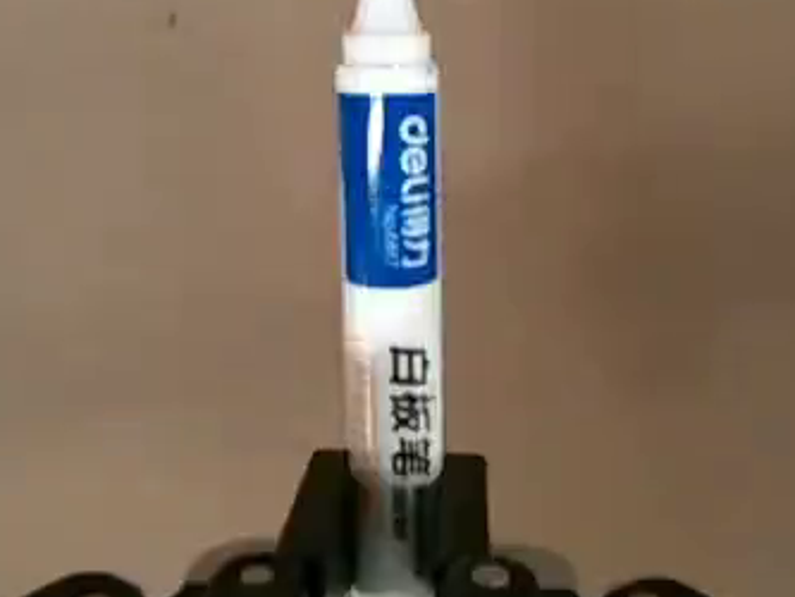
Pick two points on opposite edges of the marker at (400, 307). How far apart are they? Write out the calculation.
True size ≈ 1.4 cm
Edge pixels: (345, 309), (440, 307)
Size in pixels = sqrt((440 - 345)^2 + (309 - 307)^2) = 95 px
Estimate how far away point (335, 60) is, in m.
0.21
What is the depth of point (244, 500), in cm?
26.1
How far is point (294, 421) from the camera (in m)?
0.25
